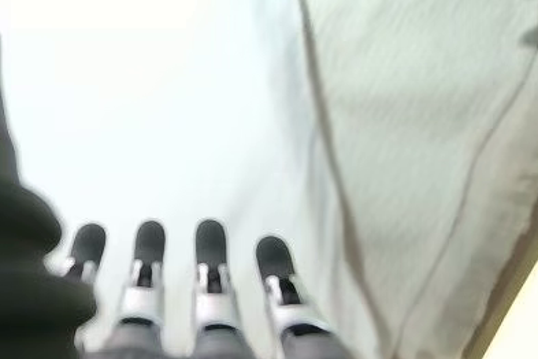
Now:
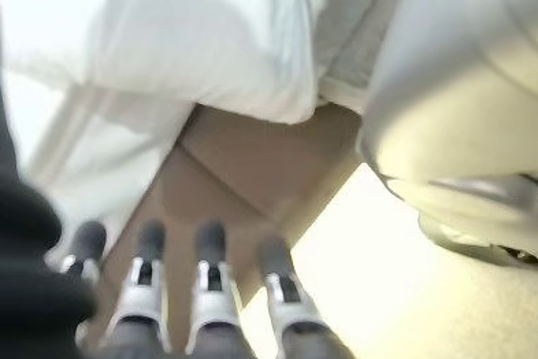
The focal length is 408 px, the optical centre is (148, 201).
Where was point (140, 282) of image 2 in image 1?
on the gripper
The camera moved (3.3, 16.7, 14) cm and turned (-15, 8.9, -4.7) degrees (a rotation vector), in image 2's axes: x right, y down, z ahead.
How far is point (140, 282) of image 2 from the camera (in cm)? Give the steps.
In image 1: it moves with the camera, so can't triangulate
Depth by eye ~ 14.7 cm
